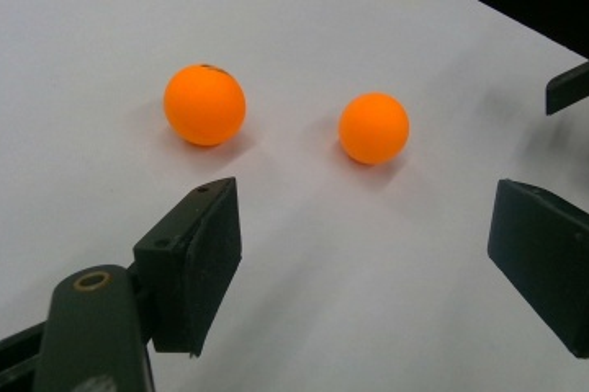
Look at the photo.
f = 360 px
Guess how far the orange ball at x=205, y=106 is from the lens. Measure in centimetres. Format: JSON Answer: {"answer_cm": 17}
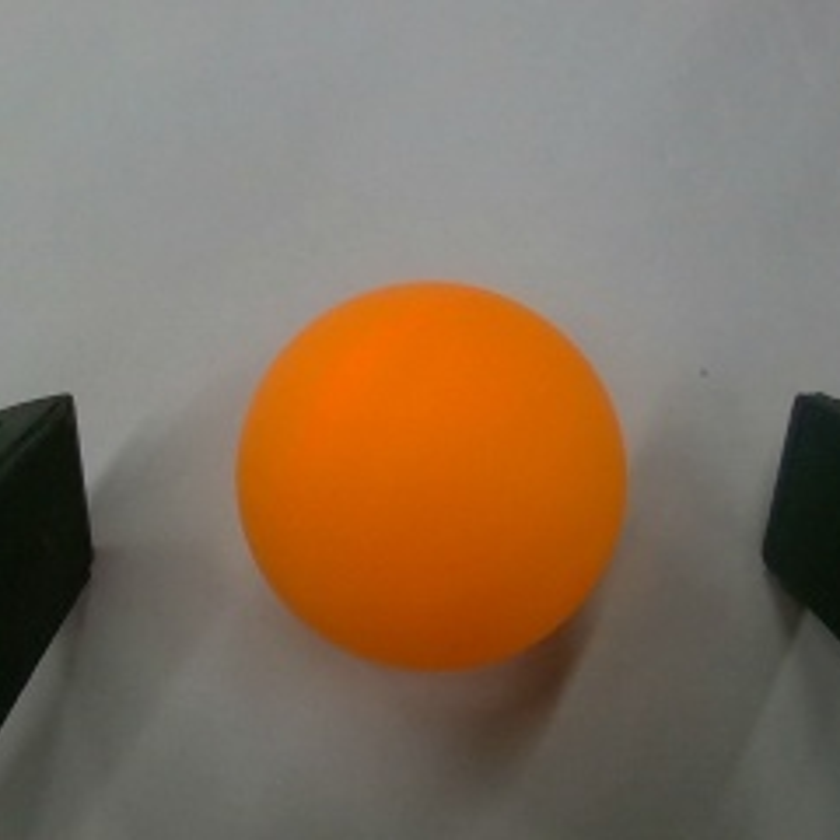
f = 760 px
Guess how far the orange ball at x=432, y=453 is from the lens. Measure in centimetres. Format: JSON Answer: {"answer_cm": 7}
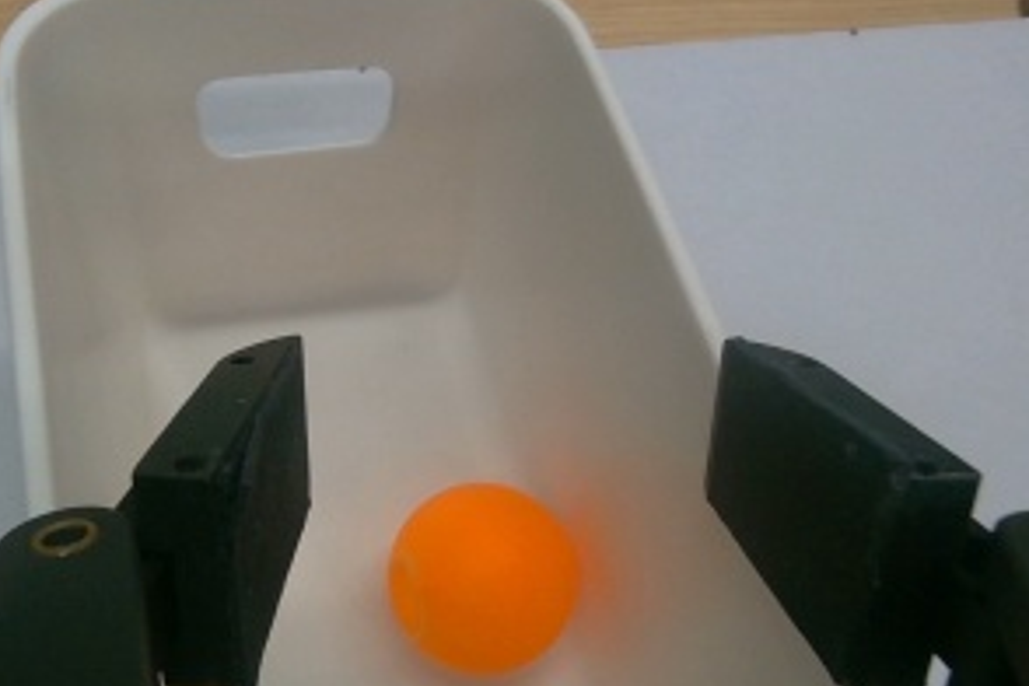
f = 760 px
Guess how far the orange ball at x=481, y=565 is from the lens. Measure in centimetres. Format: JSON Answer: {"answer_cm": 16}
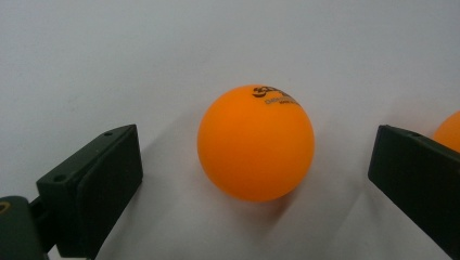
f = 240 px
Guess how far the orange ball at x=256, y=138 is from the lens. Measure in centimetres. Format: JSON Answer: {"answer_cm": 7}
